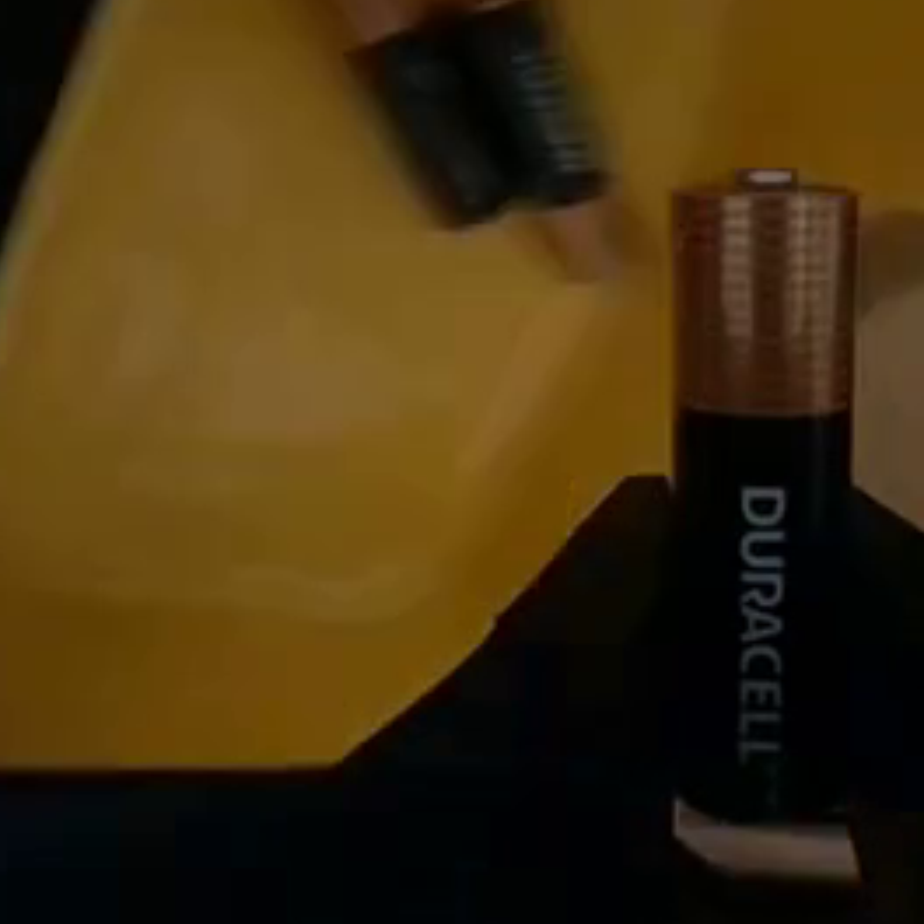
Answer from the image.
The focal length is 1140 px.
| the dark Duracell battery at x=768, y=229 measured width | 14 mm |
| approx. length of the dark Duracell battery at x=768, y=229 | 53 mm |
